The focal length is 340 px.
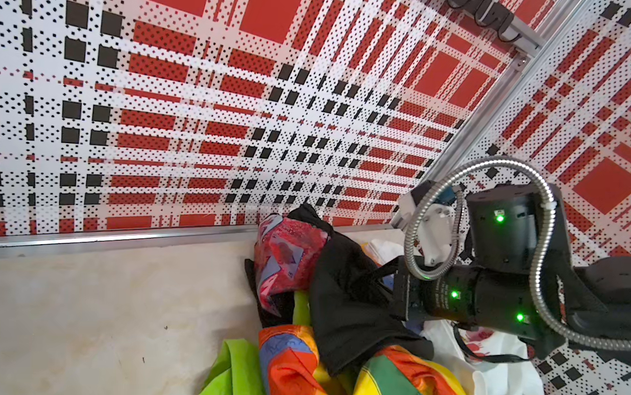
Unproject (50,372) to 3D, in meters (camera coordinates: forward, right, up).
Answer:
(0.322, -0.277, -0.170)

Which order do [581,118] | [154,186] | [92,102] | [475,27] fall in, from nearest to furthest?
[92,102] → [154,186] → [475,27] → [581,118]

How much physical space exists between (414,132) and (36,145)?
656 millimetres

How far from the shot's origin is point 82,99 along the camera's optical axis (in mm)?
383

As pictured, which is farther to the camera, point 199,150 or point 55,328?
point 199,150

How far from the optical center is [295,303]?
45.3 centimetres

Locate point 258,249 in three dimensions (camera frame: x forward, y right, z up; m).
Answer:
(0.532, -0.092, -0.078)

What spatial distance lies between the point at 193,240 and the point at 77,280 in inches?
7.25

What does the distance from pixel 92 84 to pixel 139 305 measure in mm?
256

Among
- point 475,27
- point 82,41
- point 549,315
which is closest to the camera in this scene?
point 549,315

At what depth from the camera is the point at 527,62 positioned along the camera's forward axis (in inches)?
29.33

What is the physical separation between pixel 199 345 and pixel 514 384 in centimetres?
42.9

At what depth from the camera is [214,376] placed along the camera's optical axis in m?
0.398

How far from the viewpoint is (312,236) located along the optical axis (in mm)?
506

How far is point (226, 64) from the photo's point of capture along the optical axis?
1.482 feet

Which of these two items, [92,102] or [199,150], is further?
[199,150]

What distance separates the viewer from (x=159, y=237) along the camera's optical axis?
537mm

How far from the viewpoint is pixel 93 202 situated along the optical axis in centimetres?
48.0

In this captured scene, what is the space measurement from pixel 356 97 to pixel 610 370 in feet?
2.135

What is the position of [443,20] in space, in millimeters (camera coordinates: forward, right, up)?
(591, 199, 258)

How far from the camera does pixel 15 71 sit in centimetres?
33.2

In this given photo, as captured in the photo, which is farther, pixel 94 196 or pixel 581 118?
pixel 581 118

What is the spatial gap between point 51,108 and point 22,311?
0.217 metres
